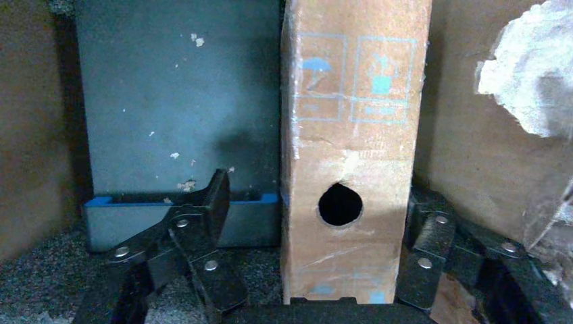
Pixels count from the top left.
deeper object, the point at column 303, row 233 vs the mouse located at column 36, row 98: no mouse in view
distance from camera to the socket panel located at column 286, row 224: not in the image
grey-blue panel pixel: column 176, row 102
